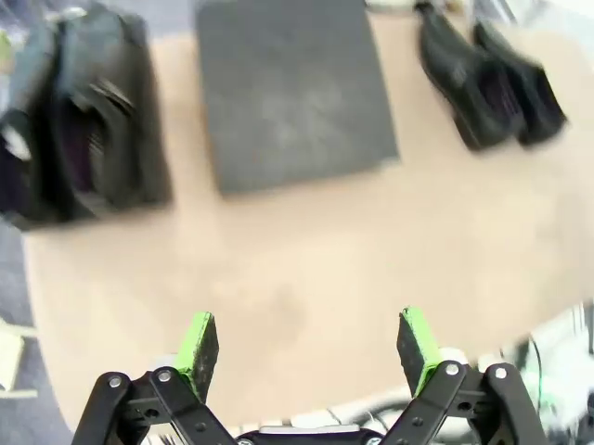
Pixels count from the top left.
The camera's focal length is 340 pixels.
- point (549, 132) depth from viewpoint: 39.3 centimetres
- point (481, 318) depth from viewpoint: 42.4 centimetres
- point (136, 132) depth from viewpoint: 30.6 centimetres
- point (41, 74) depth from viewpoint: 27.3 centimetres
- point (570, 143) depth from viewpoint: 47.5 centimetres
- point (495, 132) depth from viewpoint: 38.7 centimetres
